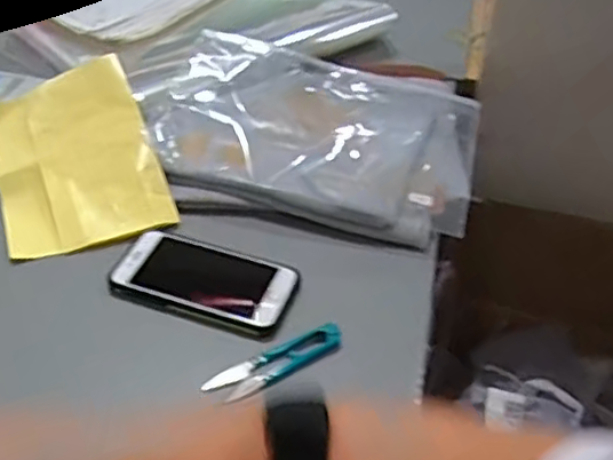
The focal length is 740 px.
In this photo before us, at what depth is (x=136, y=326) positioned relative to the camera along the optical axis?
1.835 feet

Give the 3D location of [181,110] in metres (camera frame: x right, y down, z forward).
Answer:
(-0.113, -0.108, 0.673)

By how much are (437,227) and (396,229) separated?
3.7cm

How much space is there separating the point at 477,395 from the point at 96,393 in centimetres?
52.0

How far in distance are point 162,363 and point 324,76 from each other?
34.2 centimetres

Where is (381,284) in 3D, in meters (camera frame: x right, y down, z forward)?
(0.059, 0.043, 0.589)

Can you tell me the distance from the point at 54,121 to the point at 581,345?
0.685m

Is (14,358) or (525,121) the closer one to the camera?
(14,358)

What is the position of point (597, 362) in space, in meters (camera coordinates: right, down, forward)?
(0.370, 0.168, 0.946)

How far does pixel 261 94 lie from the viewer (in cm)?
69.8

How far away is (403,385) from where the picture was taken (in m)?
0.524

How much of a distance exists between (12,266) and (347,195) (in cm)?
27.7

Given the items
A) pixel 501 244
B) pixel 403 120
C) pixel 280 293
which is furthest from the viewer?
pixel 501 244

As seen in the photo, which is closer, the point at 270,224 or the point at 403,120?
the point at 270,224

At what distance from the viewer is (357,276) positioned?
0.593m

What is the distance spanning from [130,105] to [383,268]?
0.276 meters

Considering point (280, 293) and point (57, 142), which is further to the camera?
point (57, 142)

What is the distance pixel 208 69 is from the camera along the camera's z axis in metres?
0.711

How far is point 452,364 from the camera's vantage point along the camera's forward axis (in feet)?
3.368

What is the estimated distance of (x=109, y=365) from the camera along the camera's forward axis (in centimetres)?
54.0

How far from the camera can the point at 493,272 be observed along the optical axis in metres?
0.938

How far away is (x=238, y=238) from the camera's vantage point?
0.614 metres

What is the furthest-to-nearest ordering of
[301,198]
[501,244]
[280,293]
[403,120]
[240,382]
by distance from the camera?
[501,244]
[403,120]
[301,198]
[280,293]
[240,382]
